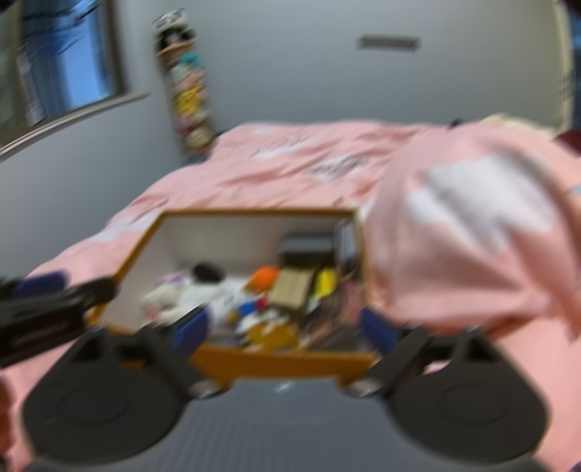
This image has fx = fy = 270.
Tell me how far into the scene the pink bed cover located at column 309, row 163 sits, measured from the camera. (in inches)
Estimated at 28.0 inches.
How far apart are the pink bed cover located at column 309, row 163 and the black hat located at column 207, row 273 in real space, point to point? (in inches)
The distance is about 19.9 inches.
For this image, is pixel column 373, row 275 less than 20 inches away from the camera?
yep
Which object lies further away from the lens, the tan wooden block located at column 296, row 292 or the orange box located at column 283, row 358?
the tan wooden block
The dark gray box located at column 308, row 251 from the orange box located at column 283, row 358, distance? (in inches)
I get 7.1 inches.
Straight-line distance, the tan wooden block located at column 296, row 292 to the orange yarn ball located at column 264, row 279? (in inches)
~2.2 inches
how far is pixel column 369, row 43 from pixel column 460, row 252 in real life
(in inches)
They're about 75.1 inches apart.
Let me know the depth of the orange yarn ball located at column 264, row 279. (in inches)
About 14.1 inches from the camera.
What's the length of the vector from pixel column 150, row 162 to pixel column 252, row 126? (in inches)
Somewhere around 35.6 inches.
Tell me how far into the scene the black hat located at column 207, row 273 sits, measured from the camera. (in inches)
The camera is 11.8 inches from the black hat located at column 207, row 273.
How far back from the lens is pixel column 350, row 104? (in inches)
Depth: 66.6 inches.
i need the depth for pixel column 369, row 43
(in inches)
Depth: 56.0 inches.
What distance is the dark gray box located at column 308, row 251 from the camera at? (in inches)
14.0 inches or so.
